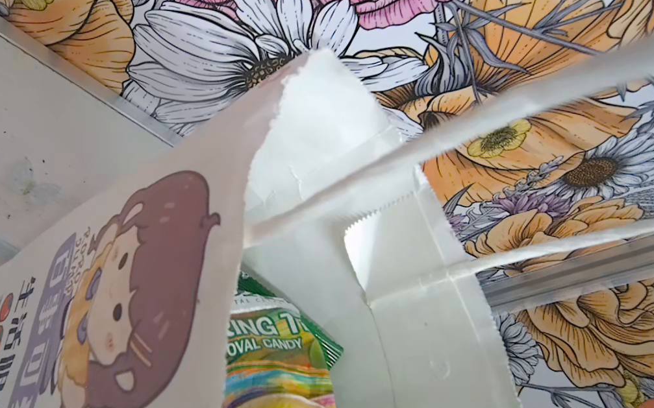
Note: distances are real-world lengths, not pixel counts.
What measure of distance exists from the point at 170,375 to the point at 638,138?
64.6 cm

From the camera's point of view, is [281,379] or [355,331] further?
[355,331]

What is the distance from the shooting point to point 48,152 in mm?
341

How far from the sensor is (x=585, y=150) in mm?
622

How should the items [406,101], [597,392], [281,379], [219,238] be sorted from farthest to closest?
[597,392] > [406,101] > [281,379] > [219,238]

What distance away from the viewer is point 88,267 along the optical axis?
14.6 centimetres

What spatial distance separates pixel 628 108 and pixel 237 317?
0.537 m

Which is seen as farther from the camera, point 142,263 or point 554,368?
point 554,368

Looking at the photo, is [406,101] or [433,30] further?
[406,101]

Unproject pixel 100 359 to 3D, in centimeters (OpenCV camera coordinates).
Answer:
(-6.6, 4.3, 11.7)

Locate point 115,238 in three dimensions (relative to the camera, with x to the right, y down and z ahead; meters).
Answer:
(-0.074, 0.011, 0.140)

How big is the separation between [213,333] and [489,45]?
0.459 m

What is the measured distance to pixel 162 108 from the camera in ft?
1.595

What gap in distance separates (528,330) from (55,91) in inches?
31.62

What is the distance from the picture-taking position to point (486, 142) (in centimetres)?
59.0

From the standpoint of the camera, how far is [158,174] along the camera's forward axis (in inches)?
5.59

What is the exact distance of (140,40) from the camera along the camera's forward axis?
16.35 inches

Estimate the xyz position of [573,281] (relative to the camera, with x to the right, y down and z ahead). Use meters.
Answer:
(0.366, 0.113, 0.825)

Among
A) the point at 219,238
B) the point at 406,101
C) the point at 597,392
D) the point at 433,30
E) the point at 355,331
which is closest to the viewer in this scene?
the point at 219,238

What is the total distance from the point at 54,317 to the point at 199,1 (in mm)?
331

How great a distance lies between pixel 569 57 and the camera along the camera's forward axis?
0.509m

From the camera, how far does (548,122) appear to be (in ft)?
1.889

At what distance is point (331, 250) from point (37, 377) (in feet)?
0.480
